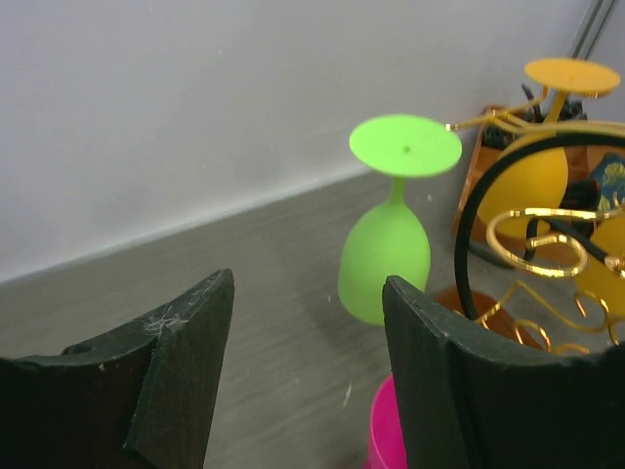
Has the spot at [562, 40] got more than 500 millimeters of space between it and the camera?
a) Yes
b) No
a

Now determine: the spot at [265, 200] or the spot at [439, 373], which is farther from the camera?
a) the spot at [265, 200]
b) the spot at [439, 373]
a

Which of the spot at [531, 137] and the spot at [230, 169] is at the greater distance from the camera?
a) the spot at [531, 137]
b) the spot at [230, 169]
b

the depth at the spot at [273, 217]?
a) 595 millimeters
b) 1296 millimeters
c) 878 millimeters
a

Depth to the spot at [449, 15], please.
a) 1013 millimeters
b) 580 millimeters
c) 332 millimeters
b

Compute the norm of the vector from the spot at [273, 217] to the spot at [531, 137].
a) 381 millimeters
b) 244 millimeters
a

